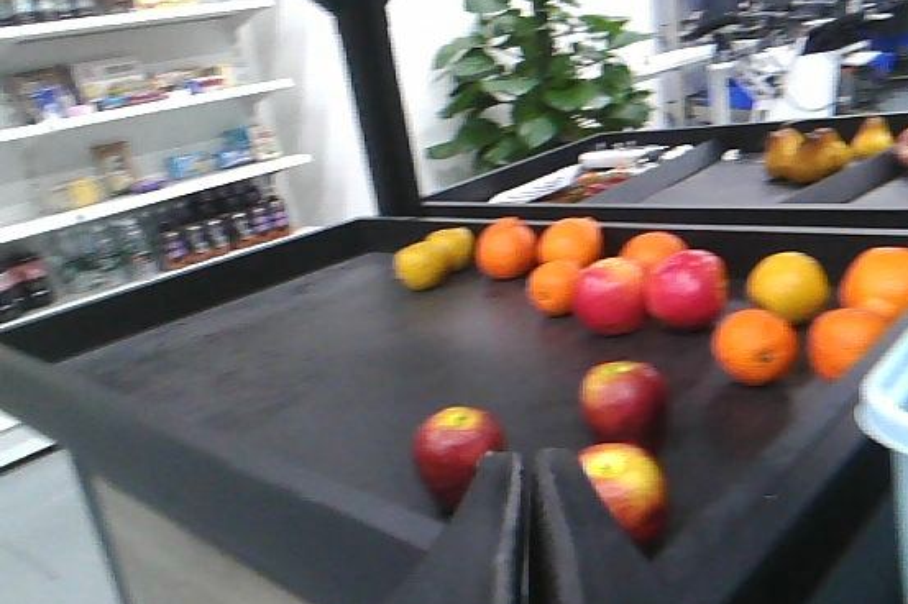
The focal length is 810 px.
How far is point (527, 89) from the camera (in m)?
3.00
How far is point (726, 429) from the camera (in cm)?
72.8
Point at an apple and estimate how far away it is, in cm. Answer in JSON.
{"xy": [454, 437], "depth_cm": 64.0}
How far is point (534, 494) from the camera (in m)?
0.11
